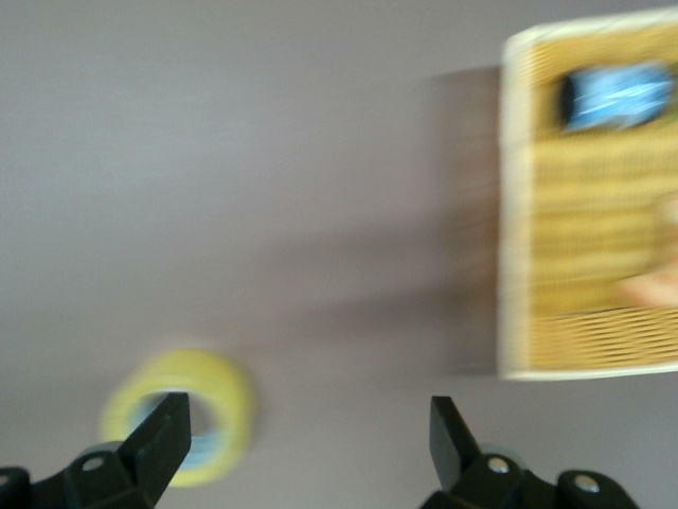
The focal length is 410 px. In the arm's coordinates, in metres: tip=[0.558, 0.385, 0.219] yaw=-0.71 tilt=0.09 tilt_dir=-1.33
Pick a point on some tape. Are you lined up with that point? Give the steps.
Tape: pixel (235, 408)
Where the gripper would land: (310, 281)
Error right in the image ≈ -0.070 m
Error up in the image ≈ -0.109 m
Image right, in the arm's axes = (cos(yaw), sin(yaw)) = (cos(-0.71), sin(-0.71)) = (0.758, -0.652)
Image up, in the arm's axes = (-sin(yaw), cos(yaw)) = (0.652, 0.758)
Move = error right * image right + error up * image up = -0.070 * (0.758, -0.652) + (-0.109) * (0.652, 0.758) = (-0.124, -0.037) m
Goal = tip + move = (0.558, 0.385) + (-0.124, -0.037) = (0.434, 0.348) m
Length of the move = sqrt((-0.124)^2 + (-0.037)^2) = 0.129 m
Lined up (within 0.02 m)? 0.129 >= 0.02, so no
